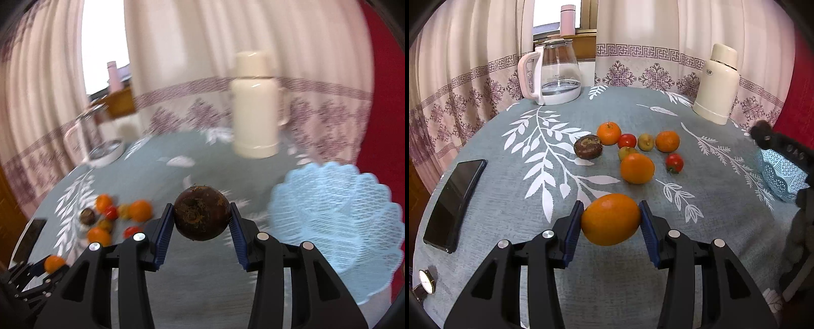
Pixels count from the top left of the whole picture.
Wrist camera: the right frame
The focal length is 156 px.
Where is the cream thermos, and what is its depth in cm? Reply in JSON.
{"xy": [716, 83], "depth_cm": 31.3}
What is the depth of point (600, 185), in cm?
18.9
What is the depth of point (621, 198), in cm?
10.5
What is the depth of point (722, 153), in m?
0.253
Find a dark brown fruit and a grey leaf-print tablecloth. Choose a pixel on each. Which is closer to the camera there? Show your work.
Dark brown fruit: pixel (588, 147), depth ≈ 21.4 cm
Grey leaf-print tablecloth: pixel (510, 215), depth ≈ 14.3 cm
Compare the depths: 14.3 < 21.4
Closer: grey leaf-print tablecloth
